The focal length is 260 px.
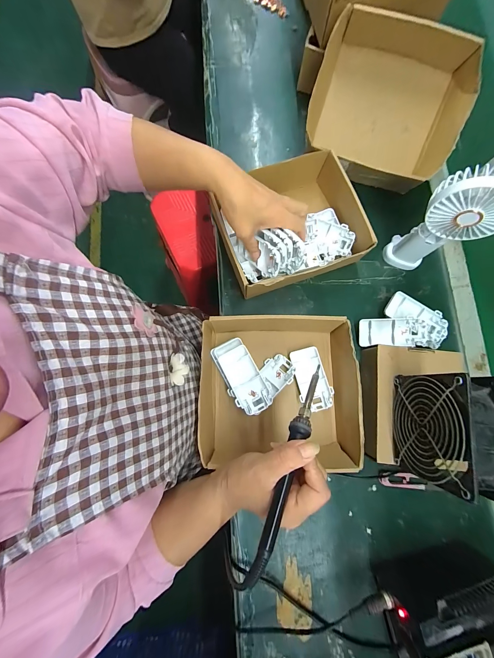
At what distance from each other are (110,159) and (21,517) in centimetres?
36.2

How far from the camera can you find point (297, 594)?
0.36 m

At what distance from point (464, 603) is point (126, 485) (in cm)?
41.0

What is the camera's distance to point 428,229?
0.37 m

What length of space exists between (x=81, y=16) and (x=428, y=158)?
3.237 ft

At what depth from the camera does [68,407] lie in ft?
0.66

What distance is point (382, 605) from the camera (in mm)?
339

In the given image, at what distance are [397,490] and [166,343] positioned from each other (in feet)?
1.33

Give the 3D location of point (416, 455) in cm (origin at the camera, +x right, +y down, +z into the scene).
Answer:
(20.2, 15.2, 31.0)

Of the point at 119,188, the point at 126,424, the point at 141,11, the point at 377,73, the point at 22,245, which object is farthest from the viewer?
the point at 141,11

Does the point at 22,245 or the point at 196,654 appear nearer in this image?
the point at 22,245

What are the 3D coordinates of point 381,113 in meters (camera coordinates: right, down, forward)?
(0.236, -0.378, 0.455)

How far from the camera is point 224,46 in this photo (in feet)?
1.74

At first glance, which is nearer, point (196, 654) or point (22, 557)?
point (22, 557)

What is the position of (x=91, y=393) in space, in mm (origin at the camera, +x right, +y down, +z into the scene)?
(-134, 55, 224)

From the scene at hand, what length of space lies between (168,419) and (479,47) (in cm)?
66.3

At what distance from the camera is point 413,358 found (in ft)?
1.24

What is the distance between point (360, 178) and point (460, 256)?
0.22 meters

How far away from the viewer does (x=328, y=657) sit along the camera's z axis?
36.3 centimetres

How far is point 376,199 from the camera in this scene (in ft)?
1.56

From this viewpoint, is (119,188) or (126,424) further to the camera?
(119,188)

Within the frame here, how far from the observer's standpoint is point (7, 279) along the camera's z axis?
0.19 m

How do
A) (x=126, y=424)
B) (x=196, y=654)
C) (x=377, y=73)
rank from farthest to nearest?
(x=196, y=654) > (x=377, y=73) > (x=126, y=424)
